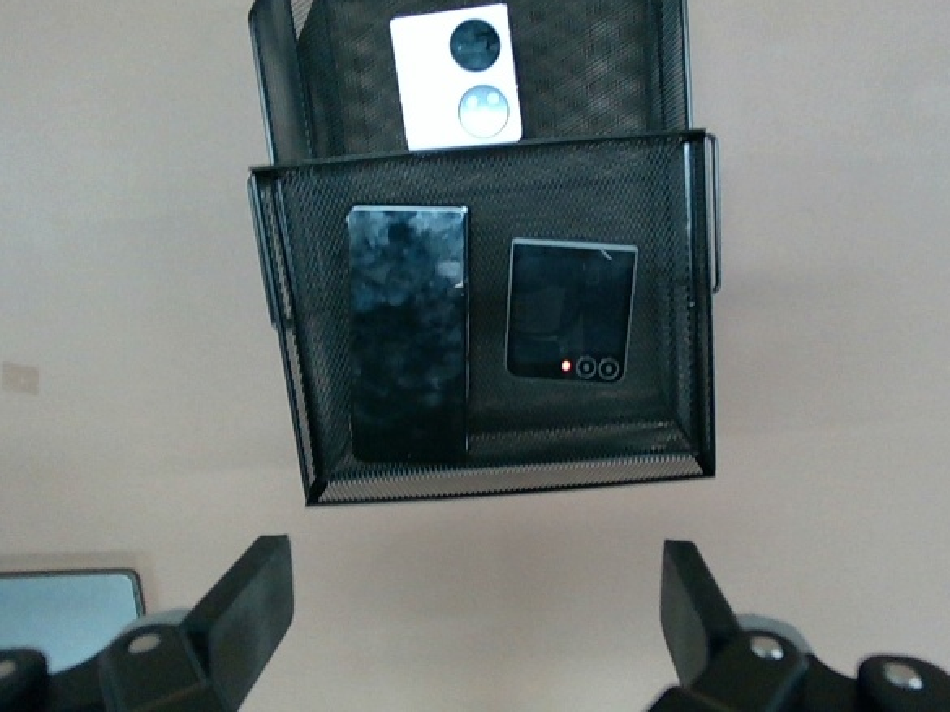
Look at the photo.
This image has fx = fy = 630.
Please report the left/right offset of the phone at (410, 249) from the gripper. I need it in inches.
2.1 inches left.
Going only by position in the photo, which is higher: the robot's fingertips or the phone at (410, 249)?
The phone at (410, 249).
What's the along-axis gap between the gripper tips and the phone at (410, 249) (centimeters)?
Roughly 21.2 centimeters.
